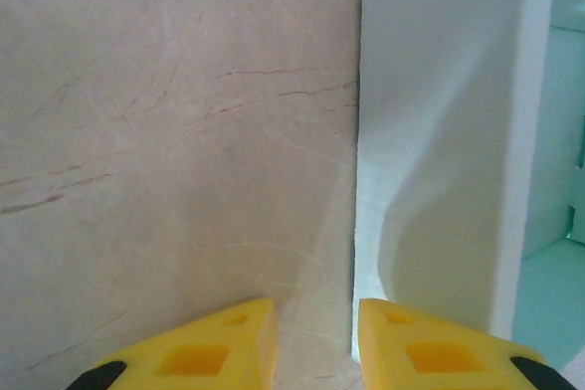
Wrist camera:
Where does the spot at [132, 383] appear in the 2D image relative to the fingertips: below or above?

below

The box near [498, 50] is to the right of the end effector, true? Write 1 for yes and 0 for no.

1

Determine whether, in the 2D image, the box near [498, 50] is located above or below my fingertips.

above

